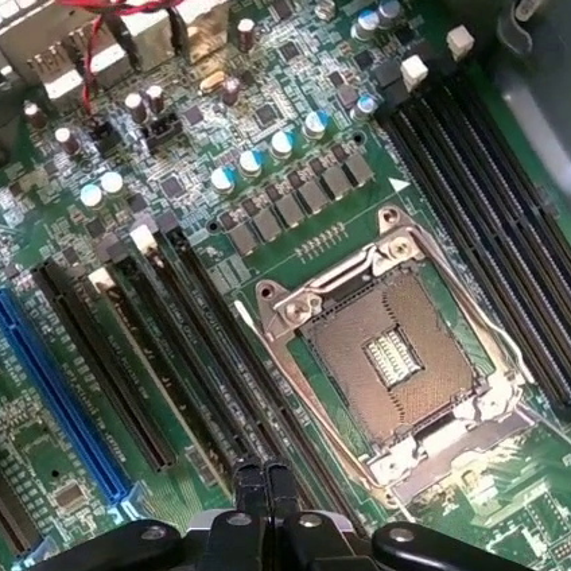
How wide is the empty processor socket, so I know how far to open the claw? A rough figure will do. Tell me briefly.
I'd put it at 5 cm.

